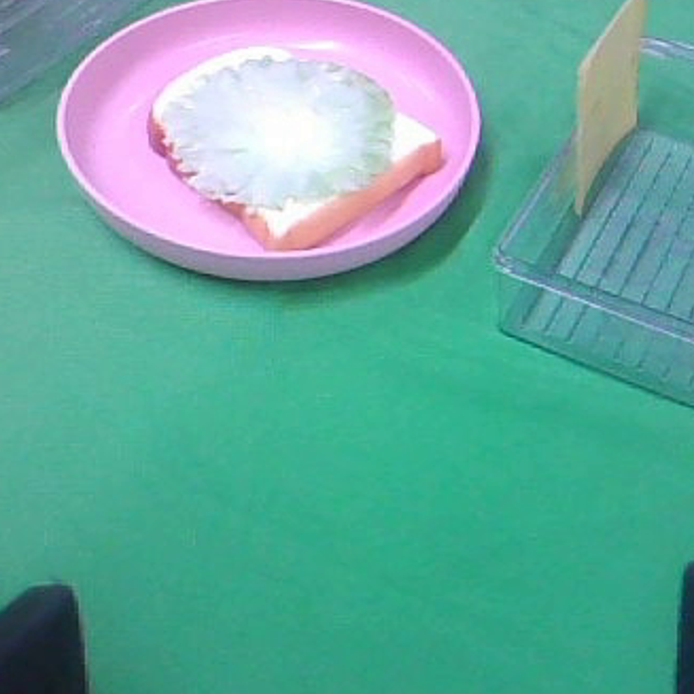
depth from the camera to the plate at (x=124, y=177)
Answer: Approx. 0.518 m
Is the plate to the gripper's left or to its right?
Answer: Left
